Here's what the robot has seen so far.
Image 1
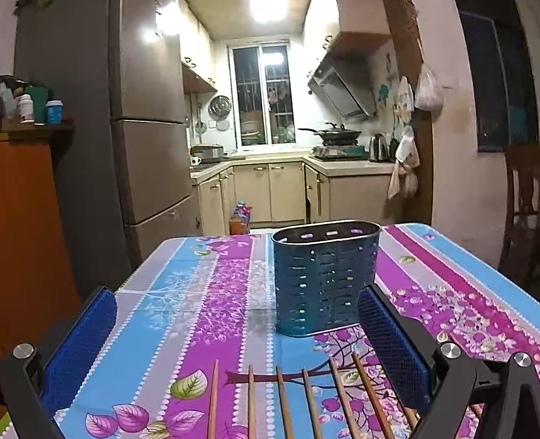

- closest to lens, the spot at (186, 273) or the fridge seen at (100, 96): the spot at (186, 273)
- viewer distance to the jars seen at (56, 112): 29 inches
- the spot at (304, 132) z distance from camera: 145 inches
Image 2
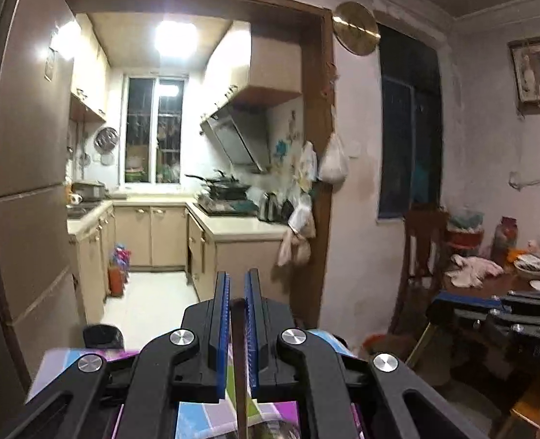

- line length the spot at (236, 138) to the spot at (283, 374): 100 inches
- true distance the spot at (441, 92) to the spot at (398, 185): 39 inches
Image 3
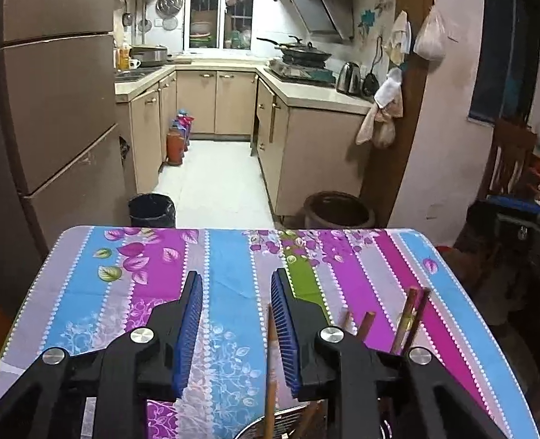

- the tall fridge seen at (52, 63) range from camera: 20 inches
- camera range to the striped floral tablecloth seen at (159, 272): 18 inches
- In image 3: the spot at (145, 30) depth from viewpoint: 99 inches
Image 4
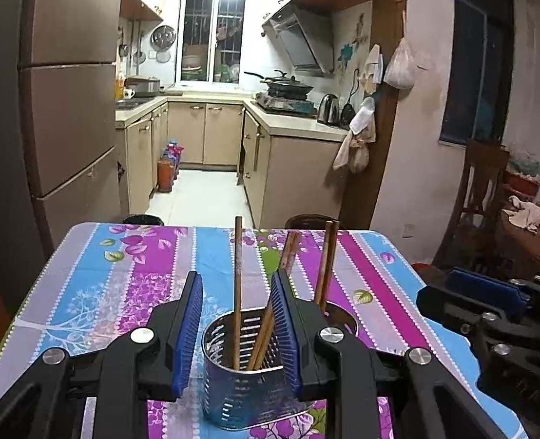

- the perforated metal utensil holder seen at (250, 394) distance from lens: 10 inches
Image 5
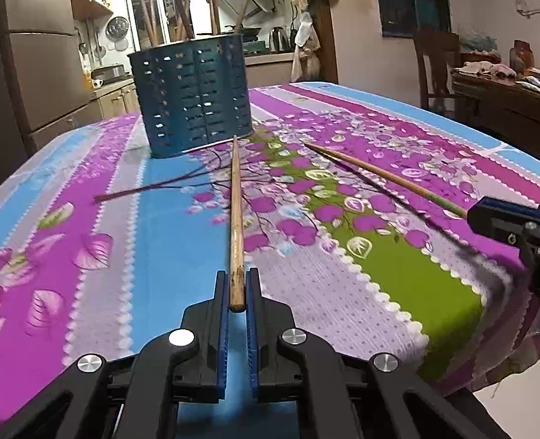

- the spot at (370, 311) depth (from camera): 6 inches
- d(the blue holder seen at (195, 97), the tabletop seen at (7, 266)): 11 inches
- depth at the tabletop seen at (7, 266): 7 inches
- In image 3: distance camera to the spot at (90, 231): 20 inches
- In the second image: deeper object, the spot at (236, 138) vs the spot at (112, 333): the spot at (236, 138)
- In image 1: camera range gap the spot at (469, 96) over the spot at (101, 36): 25 inches
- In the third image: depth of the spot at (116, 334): 14 inches
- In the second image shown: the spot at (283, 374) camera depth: 3 inches
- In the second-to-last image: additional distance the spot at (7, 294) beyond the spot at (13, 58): 11 inches
